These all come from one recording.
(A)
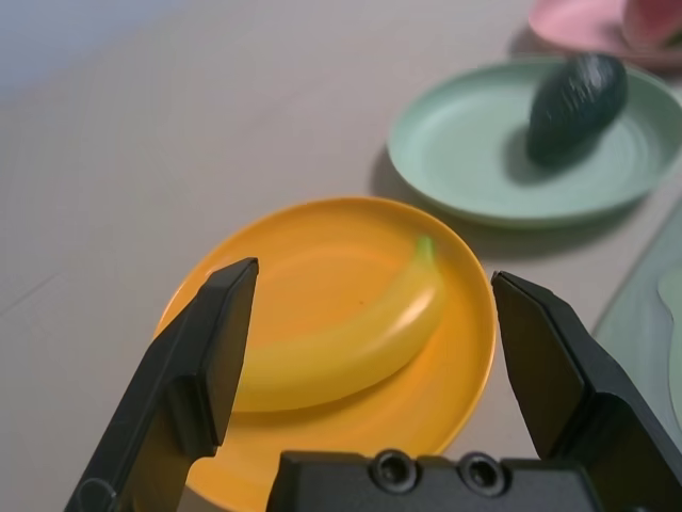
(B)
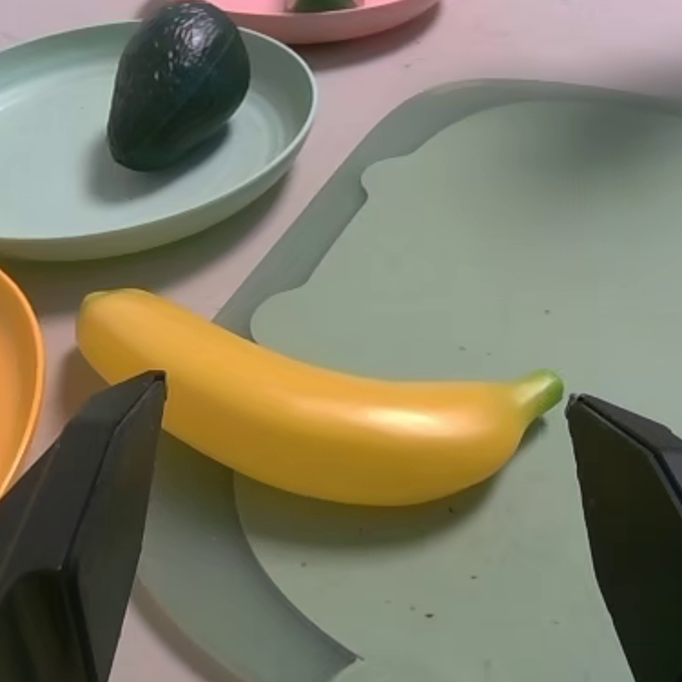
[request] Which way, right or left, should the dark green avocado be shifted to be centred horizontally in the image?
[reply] Right
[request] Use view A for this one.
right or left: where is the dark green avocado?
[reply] Right
